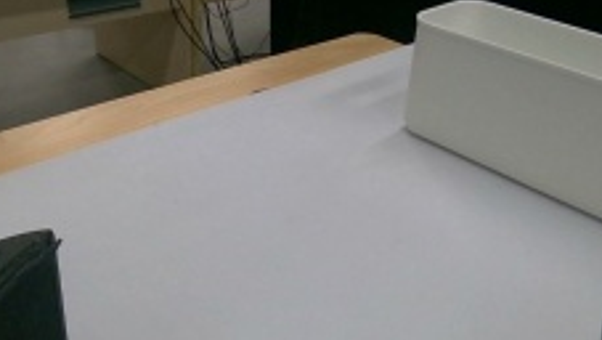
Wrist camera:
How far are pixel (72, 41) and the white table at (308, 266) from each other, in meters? roughly 2.143 meters
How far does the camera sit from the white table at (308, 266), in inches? roughly 13.2 inches
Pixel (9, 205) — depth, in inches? roughly 13.9 inches
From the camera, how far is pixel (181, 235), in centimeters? roughly 34.8 centimeters
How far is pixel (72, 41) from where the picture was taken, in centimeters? roughly 220.9 centimeters
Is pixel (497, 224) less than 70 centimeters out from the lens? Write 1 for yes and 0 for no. 1
